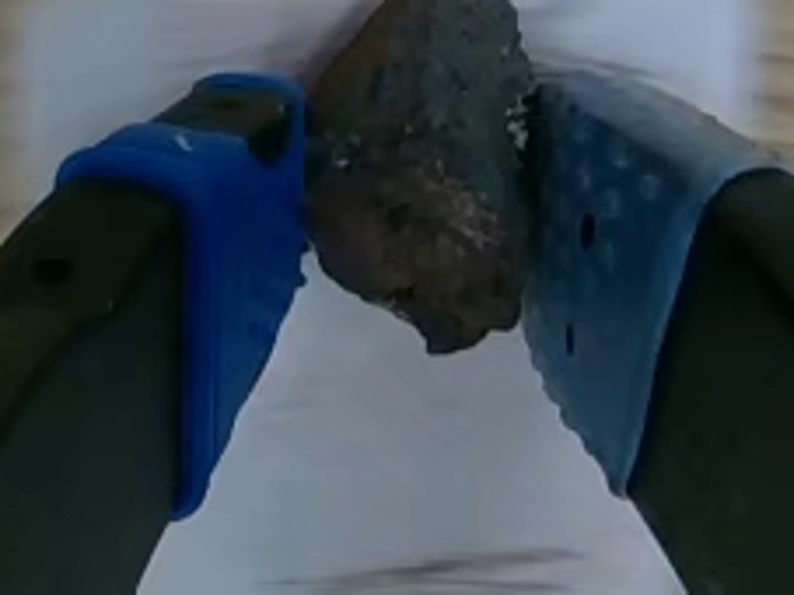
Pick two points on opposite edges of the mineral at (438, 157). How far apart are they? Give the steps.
Actual size ~ 2.0 cm
Edge pixels: (310, 152), (523, 161)
Size in pixels = sqrt((523 - 310)**2 + (161 - 152)**2) = 213 px
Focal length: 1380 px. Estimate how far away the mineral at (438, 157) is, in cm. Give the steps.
Distance = focal length * actual size / size in pixels = 1380 * 2.0 / 213 = 13.0 cm
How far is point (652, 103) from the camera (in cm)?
12.2
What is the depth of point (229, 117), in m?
0.124
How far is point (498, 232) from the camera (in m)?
0.127
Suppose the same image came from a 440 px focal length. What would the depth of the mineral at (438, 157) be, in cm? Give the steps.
Distance = focal length * actual size / size in pixels = 440 * 2.0 / 213 = 4.1 cm
